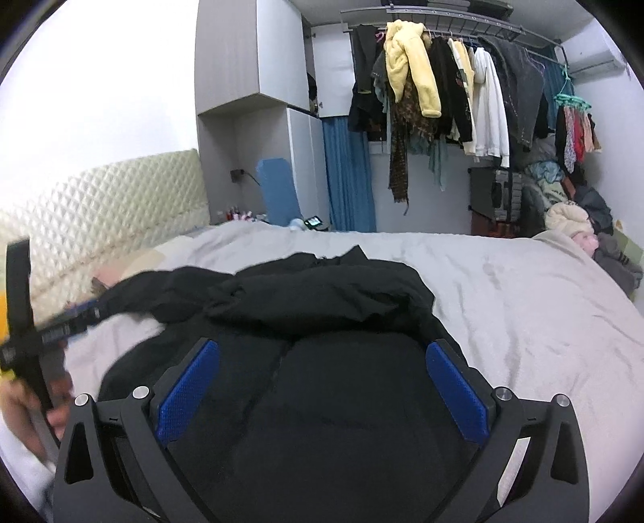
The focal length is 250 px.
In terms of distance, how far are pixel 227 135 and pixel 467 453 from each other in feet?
6.167

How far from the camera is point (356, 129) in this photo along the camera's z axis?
1.696 meters

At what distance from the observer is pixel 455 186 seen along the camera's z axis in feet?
6.469

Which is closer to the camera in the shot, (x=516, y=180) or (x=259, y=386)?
(x=259, y=386)

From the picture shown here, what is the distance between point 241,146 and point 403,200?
3.852 ft

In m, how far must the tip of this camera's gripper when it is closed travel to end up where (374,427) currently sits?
0.171

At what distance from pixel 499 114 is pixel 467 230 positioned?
1392 millimetres

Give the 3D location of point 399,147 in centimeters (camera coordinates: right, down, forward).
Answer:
(48.5, -73.6, 131.8)

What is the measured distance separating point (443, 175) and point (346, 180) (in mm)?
915

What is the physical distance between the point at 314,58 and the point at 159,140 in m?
1.612

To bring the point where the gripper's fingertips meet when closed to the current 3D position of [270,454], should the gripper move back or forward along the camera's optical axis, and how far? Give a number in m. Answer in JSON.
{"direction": "forward", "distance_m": 0.056}

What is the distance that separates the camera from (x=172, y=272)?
0.583 m

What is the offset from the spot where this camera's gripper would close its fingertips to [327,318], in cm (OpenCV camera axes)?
(1.1, 4.1, 25.2)

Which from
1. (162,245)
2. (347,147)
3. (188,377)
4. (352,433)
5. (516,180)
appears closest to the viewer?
(188,377)

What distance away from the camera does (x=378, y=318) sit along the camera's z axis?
0.371 meters

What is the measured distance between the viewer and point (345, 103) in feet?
5.946

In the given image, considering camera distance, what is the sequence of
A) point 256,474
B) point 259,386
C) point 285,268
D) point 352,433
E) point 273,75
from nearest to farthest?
1. point 256,474
2. point 352,433
3. point 259,386
4. point 285,268
5. point 273,75

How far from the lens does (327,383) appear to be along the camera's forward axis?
288 millimetres

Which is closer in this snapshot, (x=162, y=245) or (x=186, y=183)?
(x=162, y=245)

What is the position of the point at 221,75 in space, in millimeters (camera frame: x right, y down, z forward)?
(-555, -1103, 1002)

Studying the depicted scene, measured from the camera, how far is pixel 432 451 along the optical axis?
183 mm

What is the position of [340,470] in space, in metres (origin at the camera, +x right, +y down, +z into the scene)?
(0.020, 0.185, 0.169)

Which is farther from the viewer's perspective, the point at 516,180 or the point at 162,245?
the point at 516,180

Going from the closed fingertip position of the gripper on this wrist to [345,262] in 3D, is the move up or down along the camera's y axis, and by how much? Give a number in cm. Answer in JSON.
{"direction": "up", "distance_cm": 5.2}

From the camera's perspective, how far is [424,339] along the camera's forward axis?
0.343 m

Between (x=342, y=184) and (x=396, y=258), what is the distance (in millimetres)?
1642

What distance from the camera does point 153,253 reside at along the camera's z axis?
78.6 cm
